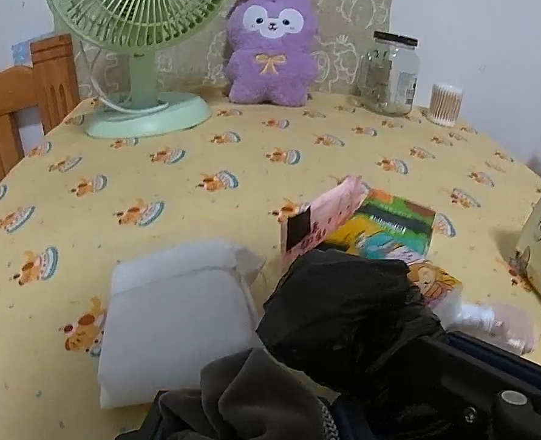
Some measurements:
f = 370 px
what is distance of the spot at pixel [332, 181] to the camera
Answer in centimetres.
Roughly 33.6 centimetres.
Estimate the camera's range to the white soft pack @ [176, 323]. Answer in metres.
Roughly 0.151 metres.
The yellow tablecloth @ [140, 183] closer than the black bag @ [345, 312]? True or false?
False.
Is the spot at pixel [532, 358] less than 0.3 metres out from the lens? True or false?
True.
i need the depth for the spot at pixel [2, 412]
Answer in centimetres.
Roughly 12.2 centimetres.
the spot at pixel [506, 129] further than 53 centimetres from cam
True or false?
True.
